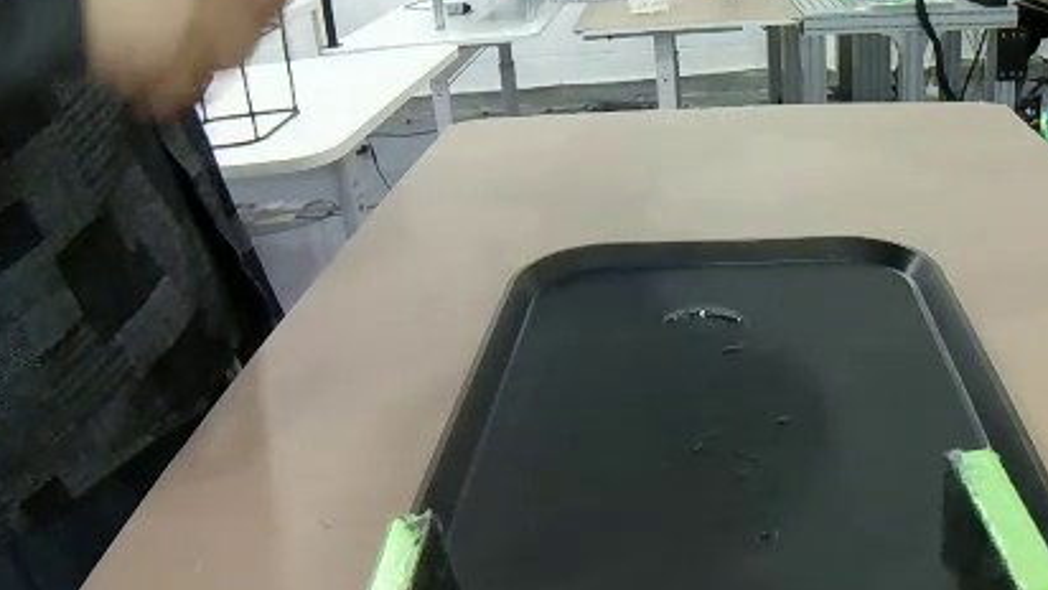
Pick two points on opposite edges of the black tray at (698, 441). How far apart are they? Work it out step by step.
Physical size ≈ 26.7 cm
Edges: (437, 456), (1027, 437)
Size in pixels = √((1027 - 437)² + (456 - 437)²) = 590 px
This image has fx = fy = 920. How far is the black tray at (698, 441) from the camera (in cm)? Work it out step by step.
Distance = focal length · physical size / size in pixels = 920 · 26.7 / 590 = 41.6 cm
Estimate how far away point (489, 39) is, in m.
2.245
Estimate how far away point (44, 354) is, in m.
0.429
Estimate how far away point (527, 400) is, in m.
0.464
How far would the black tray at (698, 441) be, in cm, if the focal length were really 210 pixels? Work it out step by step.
Distance = focal length · physical size / size in pixels = 210 · 26.7 / 590 = 9.5 cm
